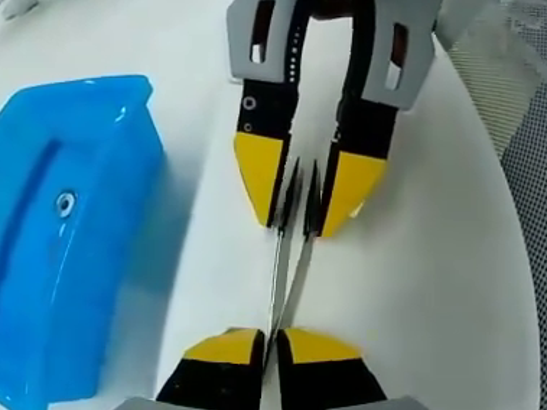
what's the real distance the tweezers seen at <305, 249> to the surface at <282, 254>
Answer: 1.1 cm or so.
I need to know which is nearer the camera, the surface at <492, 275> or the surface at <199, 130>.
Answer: The nearer one is the surface at <492, 275>.
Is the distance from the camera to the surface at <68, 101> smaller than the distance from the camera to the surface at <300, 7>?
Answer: No.
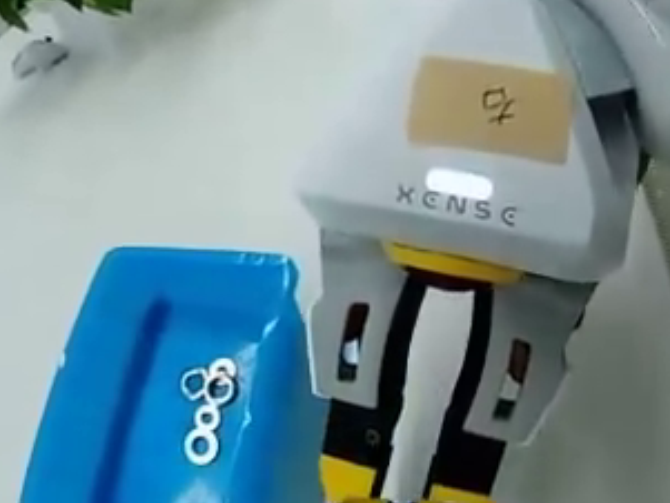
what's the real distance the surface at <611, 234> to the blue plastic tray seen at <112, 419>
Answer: 26.2 cm or so.
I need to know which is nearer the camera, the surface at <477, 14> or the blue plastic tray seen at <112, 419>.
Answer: The nearer one is the surface at <477, 14>.
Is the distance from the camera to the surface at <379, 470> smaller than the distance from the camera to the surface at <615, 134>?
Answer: No.
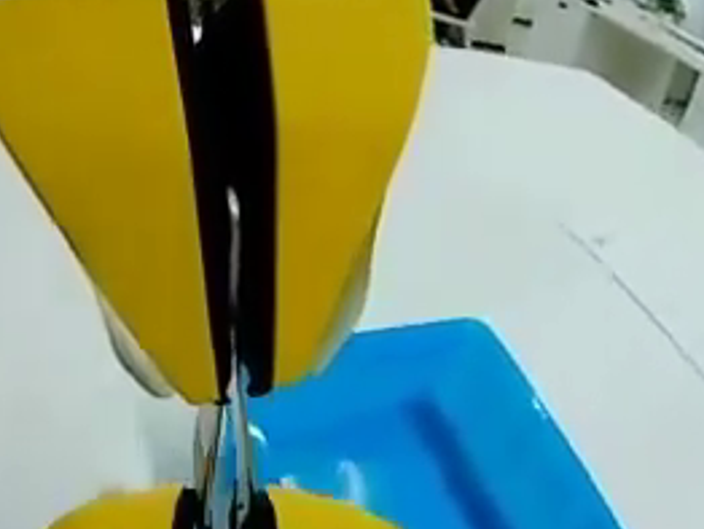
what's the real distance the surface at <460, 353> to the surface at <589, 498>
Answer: 8.7 cm or so.
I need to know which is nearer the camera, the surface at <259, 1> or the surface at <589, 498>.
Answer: The nearer one is the surface at <259, 1>.
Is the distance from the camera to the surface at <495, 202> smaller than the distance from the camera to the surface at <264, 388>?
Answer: No.
